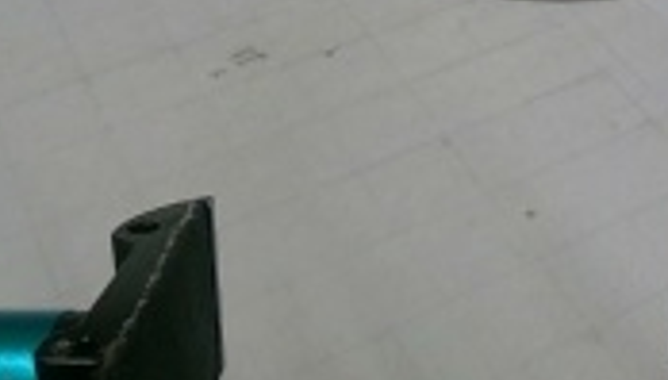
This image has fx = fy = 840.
viewer distance to pixel (x=397, y=262) (cm):
17.9
pixel (x=393, y=213) distance from viewpoint (cm):
18.7
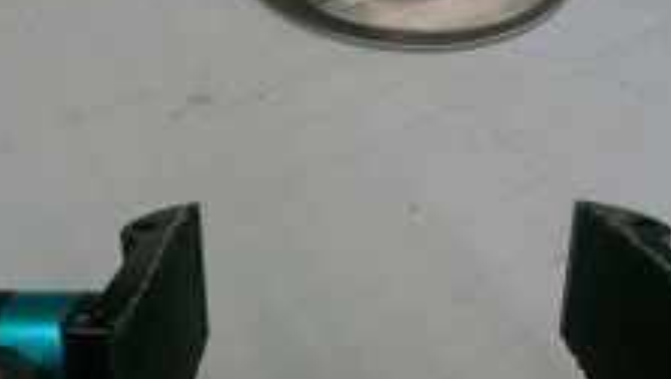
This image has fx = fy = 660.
viewer distance to pixel (x=513, y=19) (cm):
25.4
pixel (x=356, y=242) distance from viewpoint (cm):
19.0
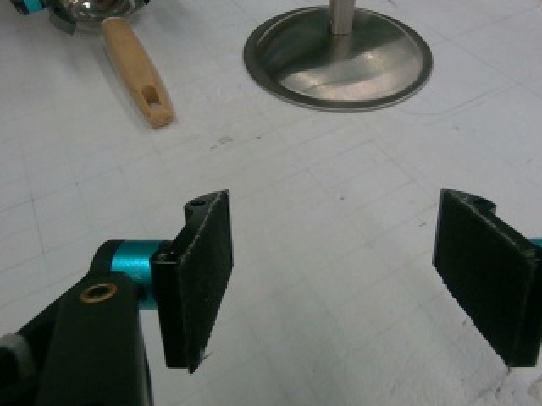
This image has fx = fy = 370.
viewer distance to pixel (x=110, y=70) (cm):
28.6
pixel (x=278, y=332) distance from viewpoint (cm):
15.9
